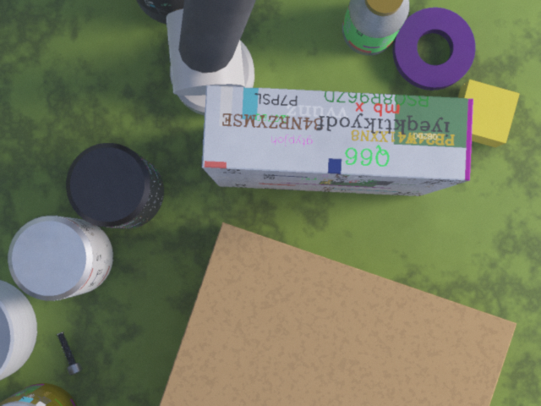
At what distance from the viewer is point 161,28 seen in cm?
100.1

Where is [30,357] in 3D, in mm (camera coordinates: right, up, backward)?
(-212, -136, -991)

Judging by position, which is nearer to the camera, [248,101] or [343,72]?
[248,101]

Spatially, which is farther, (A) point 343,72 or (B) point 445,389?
(A) point 343,72

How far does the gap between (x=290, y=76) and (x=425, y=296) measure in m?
0.236

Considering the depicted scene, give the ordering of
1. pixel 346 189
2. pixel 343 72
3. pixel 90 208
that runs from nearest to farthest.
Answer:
pixel 90 208
pixel 346 189
pixel 343 72

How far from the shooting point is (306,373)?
0.901 meters

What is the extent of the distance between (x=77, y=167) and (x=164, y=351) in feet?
0.672

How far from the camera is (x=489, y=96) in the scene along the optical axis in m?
0.955

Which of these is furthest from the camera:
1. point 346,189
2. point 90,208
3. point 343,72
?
point 343,72

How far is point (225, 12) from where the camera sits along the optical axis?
2.072ft

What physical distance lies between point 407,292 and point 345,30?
0.773ft

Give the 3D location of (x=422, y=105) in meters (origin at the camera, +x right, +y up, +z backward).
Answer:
(0.101, 0.065, -0.746)

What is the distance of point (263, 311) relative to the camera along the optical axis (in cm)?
90.3

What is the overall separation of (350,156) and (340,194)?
0.253 meters

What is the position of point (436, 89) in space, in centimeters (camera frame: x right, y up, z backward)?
(14.7, 10.0, -99.3)

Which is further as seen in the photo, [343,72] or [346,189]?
[343,72]

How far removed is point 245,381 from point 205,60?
269 mm

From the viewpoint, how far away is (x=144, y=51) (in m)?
1.001

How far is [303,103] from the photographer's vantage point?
0.746 meters

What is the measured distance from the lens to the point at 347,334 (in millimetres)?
902

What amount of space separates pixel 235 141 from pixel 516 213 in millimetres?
351

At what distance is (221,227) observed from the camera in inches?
35.65
